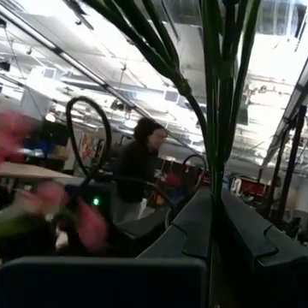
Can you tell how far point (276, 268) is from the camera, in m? Close to 0.050 m.
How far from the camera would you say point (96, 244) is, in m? Close to 0.336 m.
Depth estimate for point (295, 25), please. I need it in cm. That's 215.0 cm.
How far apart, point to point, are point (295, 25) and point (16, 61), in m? About 4.856 m.
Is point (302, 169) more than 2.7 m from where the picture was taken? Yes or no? Yes.
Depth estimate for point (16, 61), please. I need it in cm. Close to 533.8 cm.
